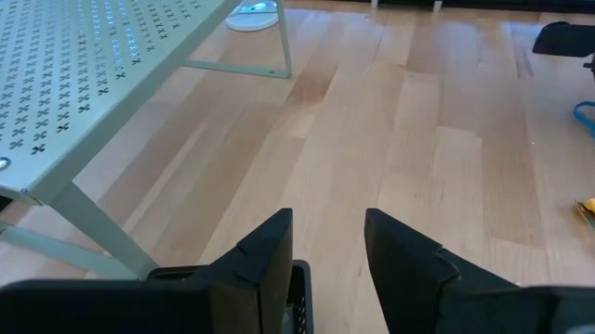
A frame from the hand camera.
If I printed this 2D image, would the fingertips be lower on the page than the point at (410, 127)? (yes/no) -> Yes
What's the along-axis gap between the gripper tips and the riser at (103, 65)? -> Around 0.113 meters
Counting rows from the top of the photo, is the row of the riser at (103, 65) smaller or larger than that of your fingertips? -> Smaller
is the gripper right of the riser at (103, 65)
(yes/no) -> Yes
